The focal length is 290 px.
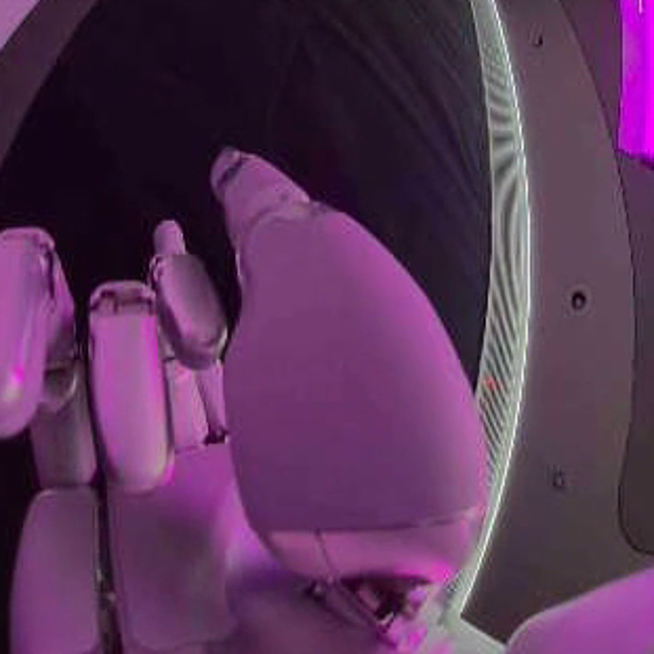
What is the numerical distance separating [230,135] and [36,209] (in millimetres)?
197

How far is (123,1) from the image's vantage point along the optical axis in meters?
0.15

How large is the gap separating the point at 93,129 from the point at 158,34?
0.11 meters

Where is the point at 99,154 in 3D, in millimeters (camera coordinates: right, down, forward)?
(-195, -120, 171)

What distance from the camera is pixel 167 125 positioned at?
205 millimetres

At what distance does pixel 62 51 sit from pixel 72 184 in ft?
0.39

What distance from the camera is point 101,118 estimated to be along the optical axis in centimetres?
16.7

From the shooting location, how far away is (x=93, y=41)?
0.15 meters

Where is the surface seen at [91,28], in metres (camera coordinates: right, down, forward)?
(-0.218, -0.236, 0.141)

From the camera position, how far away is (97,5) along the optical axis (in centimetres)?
13.9

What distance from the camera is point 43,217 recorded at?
0.474 ft

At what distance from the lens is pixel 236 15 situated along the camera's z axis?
0.767 ft

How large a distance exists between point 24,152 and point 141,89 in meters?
0.12

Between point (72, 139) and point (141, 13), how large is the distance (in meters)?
0.14

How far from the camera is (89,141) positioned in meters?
0.16

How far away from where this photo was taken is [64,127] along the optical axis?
0.15 metres

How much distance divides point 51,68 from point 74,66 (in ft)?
0.08

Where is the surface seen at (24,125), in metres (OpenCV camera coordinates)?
(-0.259, -0.138, 0.120)
